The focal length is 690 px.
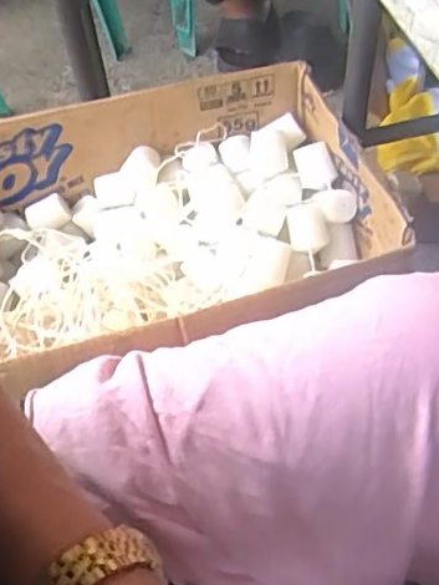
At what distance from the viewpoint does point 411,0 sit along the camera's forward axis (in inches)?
14.17

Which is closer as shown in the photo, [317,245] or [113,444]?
[113,444]

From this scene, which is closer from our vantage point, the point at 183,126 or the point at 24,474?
the point at 24,474

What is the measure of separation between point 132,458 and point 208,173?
433mm

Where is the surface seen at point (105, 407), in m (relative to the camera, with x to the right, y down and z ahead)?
(-0.058, 0.057, 0.357)

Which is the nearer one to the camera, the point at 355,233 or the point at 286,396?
the point at 286,396

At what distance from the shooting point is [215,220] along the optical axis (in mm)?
704

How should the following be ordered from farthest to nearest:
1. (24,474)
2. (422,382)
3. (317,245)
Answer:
1. (317,245)
2. (422,382)
3. (24,474)

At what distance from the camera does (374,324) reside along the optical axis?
343 mm

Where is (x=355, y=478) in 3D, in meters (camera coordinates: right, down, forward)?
(0.063, 0.085, 0.336)

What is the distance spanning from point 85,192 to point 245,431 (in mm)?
503

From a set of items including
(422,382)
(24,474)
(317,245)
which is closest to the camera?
(24,474)

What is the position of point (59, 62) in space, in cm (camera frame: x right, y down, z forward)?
(-37.7, -53.7, 156.4)

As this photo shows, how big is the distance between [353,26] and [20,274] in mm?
692

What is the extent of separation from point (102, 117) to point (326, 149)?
0.762ft

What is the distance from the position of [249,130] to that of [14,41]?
44.42 inches

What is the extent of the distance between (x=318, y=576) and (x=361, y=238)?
412 mm

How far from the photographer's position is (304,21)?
137.6 centimetres

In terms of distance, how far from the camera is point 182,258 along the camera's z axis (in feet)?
2.338

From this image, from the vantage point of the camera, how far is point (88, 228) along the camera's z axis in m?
0.719

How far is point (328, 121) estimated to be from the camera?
0.688 m

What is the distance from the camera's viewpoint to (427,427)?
33.0 centimetres

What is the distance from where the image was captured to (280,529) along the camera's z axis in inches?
13.20
